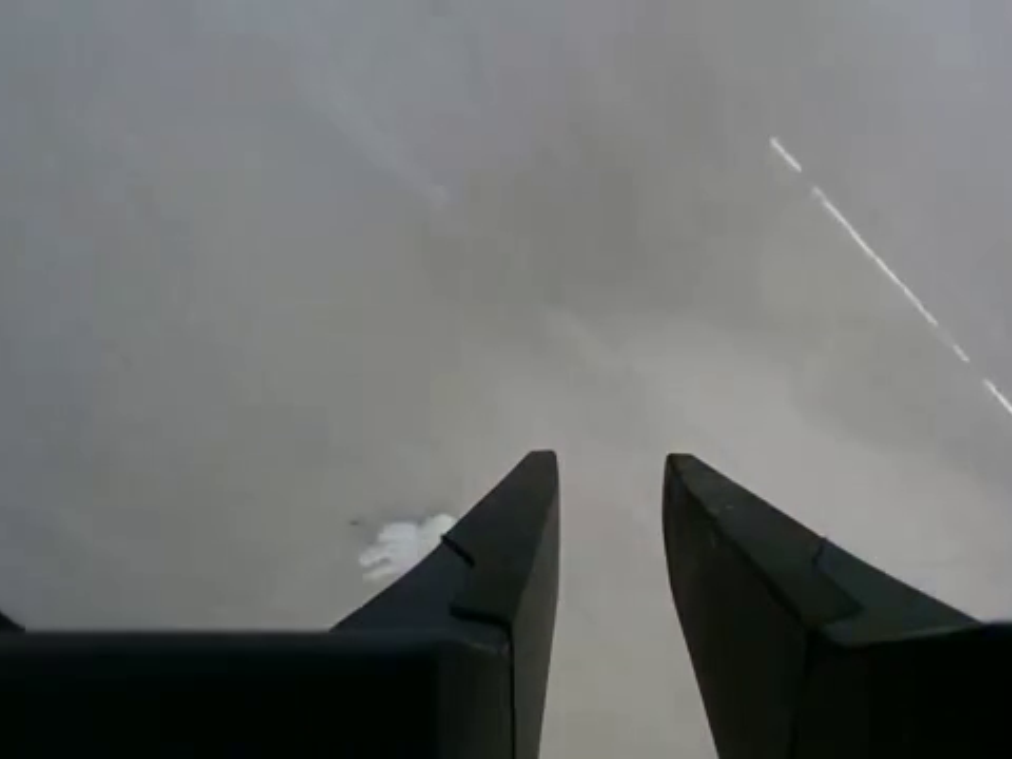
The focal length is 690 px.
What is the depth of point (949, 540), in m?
0.23
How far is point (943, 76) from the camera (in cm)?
18.9
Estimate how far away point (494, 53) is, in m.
0.19
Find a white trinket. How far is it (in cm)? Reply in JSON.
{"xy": [403, 542], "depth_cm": 23.5}
